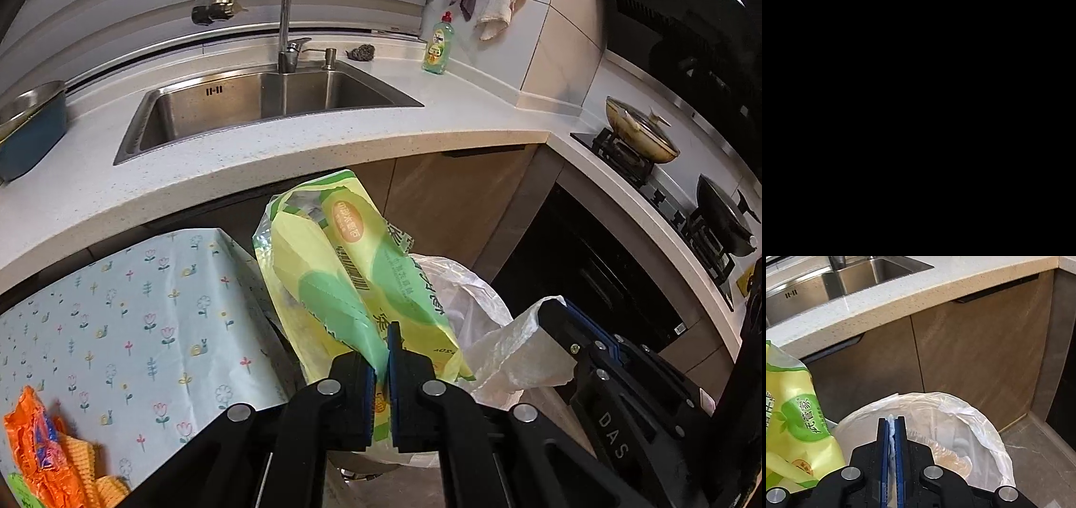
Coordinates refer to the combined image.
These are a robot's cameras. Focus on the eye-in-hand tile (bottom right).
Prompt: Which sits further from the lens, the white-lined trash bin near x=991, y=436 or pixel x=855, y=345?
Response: Pixel x=855, y=345

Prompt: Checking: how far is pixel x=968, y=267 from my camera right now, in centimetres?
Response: 51.9 centimetres

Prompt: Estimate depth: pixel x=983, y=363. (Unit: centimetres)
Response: 68.0 centimetres

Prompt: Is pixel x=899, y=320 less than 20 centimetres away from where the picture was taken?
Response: No

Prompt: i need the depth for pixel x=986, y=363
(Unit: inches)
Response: 27.2 inches

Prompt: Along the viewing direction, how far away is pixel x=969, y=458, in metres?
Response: 0.352 metres

